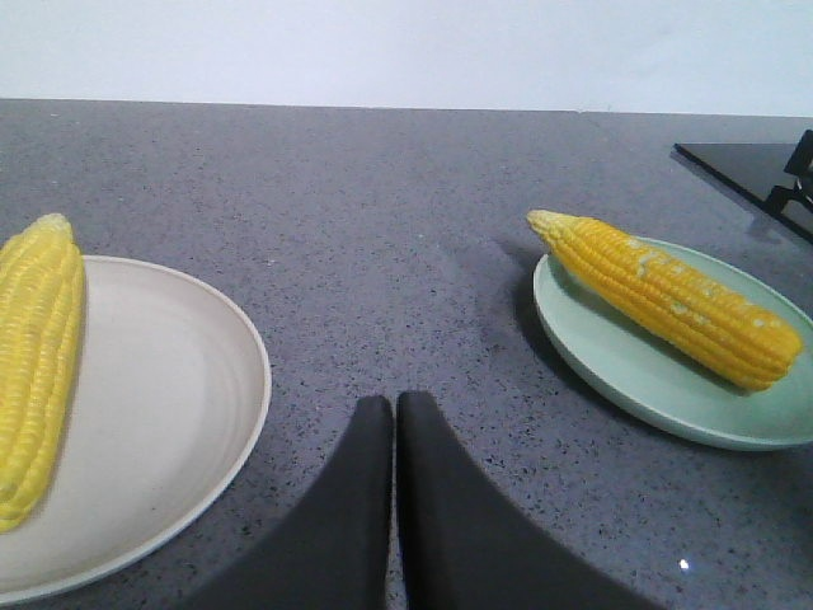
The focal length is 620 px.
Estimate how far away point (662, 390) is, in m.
0.36
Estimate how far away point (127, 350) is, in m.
0.32
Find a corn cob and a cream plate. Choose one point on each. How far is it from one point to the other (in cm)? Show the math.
Corn cob: pixel (732, 336), depth ≈ 36.9 cm
Cream plate: pixel (170, 407), depth ≈ 29.7 cm
Gap in the image plane ≈ 30.5 cm
Depth gap = 36.9 − 29.7 = 7.2 cm
Straight-line distance = √(gap in the image plane² + depth gap²) = √(30.5² + 7.2²) = 31.3 cm
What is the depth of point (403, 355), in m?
0.36
